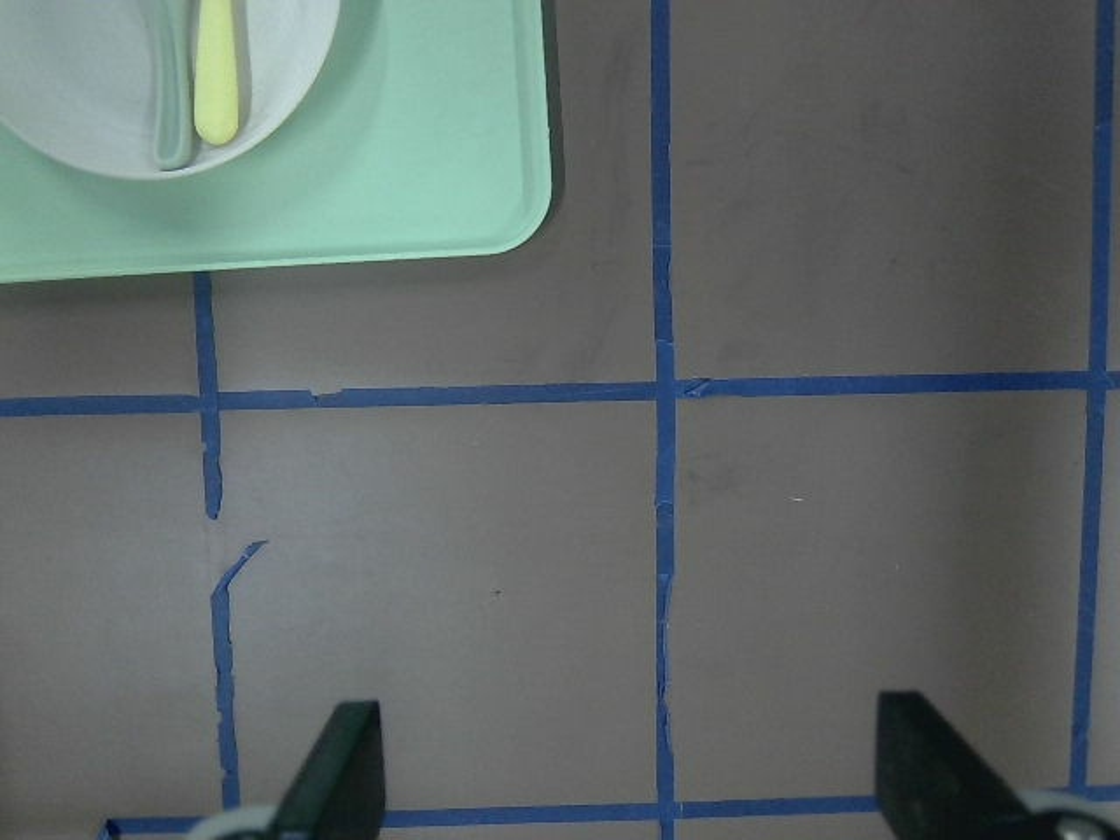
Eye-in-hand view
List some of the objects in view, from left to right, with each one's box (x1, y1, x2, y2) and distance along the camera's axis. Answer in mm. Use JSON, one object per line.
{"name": "light green tray", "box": [0, 0, 551, 282], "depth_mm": 422}
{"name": "white bowl", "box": [0, 0, 340, 180], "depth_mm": 416}
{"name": "green utensil", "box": [144, 0, 194, 170], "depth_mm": 415}
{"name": "yellow utensil", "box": [194, 0, 240, 145], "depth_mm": 407}

